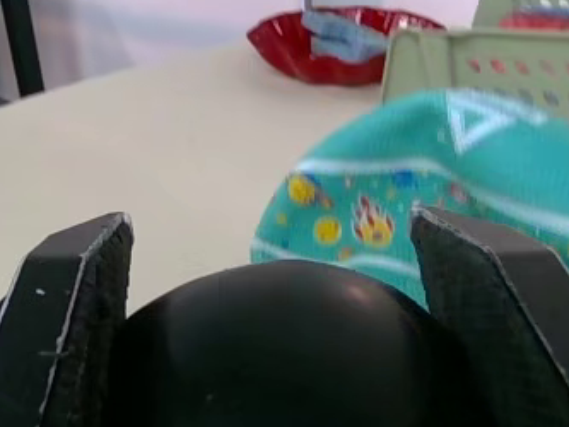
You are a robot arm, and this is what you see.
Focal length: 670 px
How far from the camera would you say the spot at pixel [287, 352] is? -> The camera is 2.8 in from the spot at pixel [287, 352].
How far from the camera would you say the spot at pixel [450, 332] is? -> The camera is 3.4 in from the spot at pixel [450, 332].
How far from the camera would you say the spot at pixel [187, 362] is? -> The camera is 2.8 in from the spot at pixel [187, 362].
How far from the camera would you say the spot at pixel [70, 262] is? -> The camera is 2.8 in from the spot at pixel [70, 262].
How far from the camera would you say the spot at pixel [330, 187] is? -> The camera is 12.0 in from the spot at pixel [330, 187].
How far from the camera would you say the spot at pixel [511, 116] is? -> The camera is 10.7 in from the spot at pixel [511, 116].
